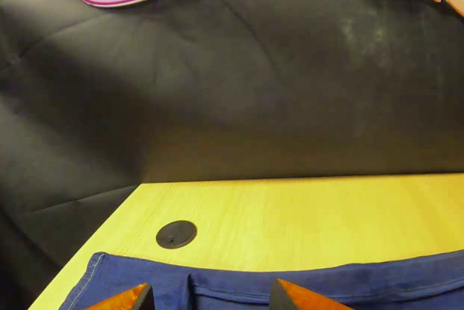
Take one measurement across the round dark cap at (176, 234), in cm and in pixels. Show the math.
Actual span ≈ 5.6 cm
Opposite edges: (155, 239), (197, 230)
Span in pixels = √((197 − 155)² + (239 − 230)²) = 43 px
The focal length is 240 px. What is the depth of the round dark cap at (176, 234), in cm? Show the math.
Depth = focal length × actual span / span in pixels = 240 × 5.6 / 43 = 31.3 cm
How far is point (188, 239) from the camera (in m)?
0.29
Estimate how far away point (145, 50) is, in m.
0.26
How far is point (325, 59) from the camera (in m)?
0.22
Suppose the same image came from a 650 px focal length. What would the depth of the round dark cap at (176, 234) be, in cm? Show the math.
Depth = focal length × actual span / span in pixels = 650 × 5.6 / 43 = 84.7 cm
